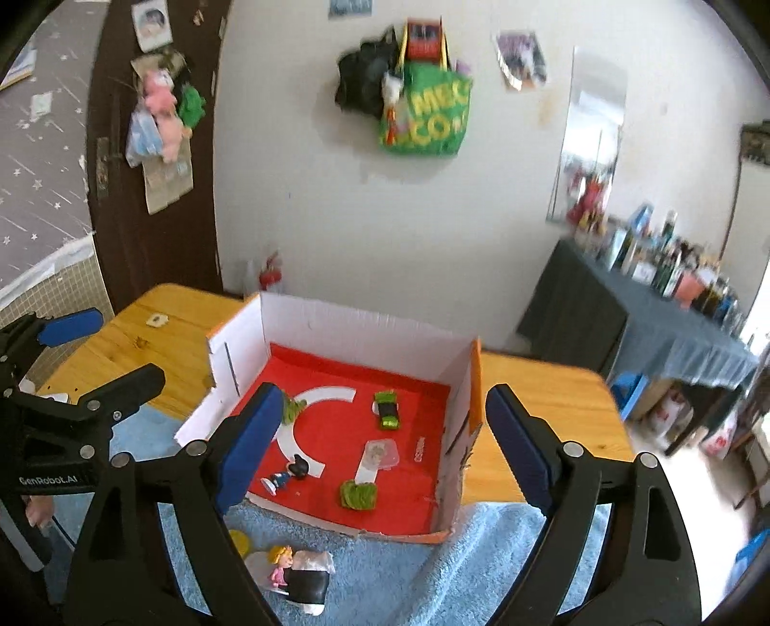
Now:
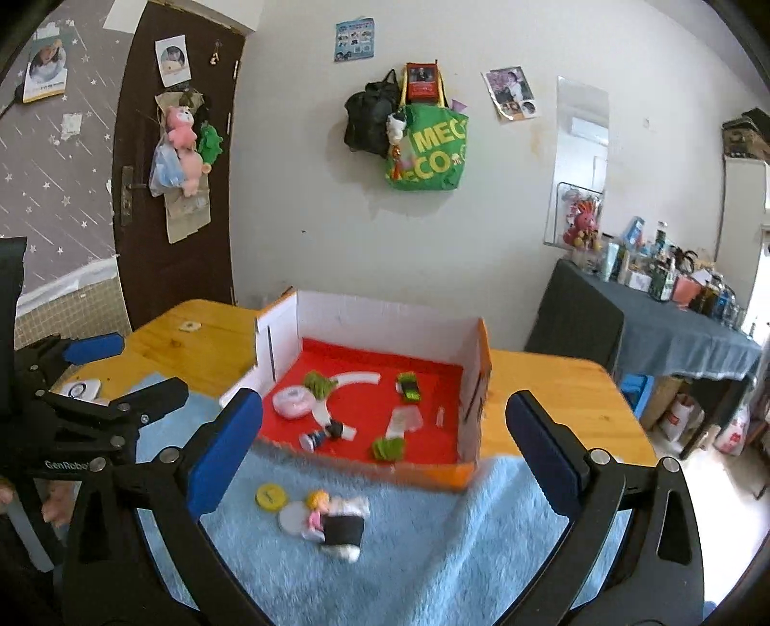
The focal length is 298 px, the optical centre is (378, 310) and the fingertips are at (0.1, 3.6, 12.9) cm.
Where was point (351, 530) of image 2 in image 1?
[315, 585]
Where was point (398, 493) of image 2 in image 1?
[367, 545]
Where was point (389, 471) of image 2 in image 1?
[356, 534]
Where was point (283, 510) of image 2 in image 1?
[247, 558]
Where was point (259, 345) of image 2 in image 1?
[215, 366]
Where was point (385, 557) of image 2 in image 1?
[350, 610]
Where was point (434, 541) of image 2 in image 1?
[401, 598]
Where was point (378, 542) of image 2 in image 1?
[344, 596]
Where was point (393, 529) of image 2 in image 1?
[360, 583]
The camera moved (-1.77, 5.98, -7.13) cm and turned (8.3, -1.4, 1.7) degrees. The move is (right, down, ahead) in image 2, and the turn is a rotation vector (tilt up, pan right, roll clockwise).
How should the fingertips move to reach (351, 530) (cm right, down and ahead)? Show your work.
In image 1: (315, 585)
Lens distortion: too large to triangulate
Depth ≈ 19.1 cm
Right of the camera ≈ -2.2 cm
Down from the camera ≈ 17.7 cm
Offset = (right, down, depth) − fingertips = (-2.2, 17.7, 19.1) − (0.1, 3.6, 12.9) = (-2.3, 14.1, 6.2) cm
Between the fingers? no
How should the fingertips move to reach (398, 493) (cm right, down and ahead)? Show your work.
In image 1: (367, 545)
Lens distortion: too large to triangulate
Depth ≈ 24.0 cm
Right of the camera ≈ 1.8 cm
Down from the camera ≈ 17.1 cm
Offset = (right, down, depth) − fingertips = (1.8, 17.1, 24.0) − (0.1, 3.6, 12.9) = (1.7, 13.5, 11.1) cm
Between the fingers? no
